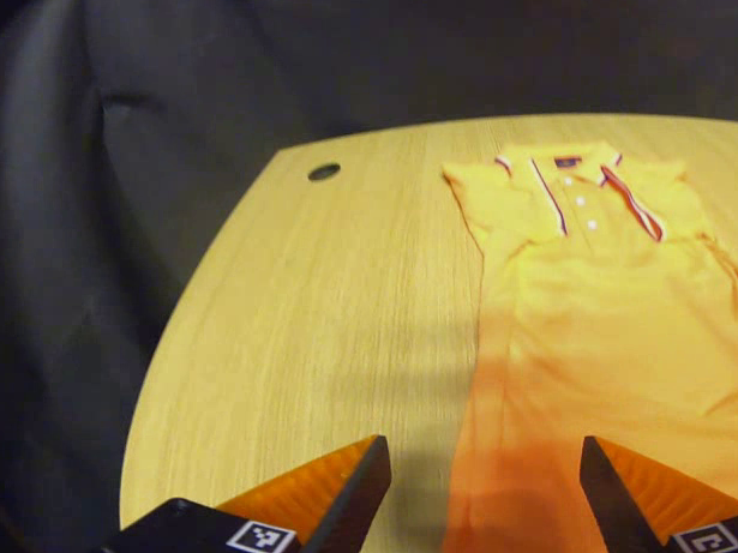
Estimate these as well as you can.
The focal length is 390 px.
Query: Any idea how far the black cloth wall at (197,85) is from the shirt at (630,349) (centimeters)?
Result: 79.7 centimetres.
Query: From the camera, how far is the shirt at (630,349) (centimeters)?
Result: 19.8 centimetres.
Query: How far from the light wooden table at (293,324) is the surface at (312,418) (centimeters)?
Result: 9.7 centimetres.
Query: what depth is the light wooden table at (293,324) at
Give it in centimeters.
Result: 31.5 centimetres.
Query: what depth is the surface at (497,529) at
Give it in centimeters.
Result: 15.2 centimetres.
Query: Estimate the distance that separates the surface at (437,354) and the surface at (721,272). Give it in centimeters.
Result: 23.7 centimetres.
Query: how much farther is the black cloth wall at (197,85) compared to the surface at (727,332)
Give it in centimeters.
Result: 42.4 centimetres.
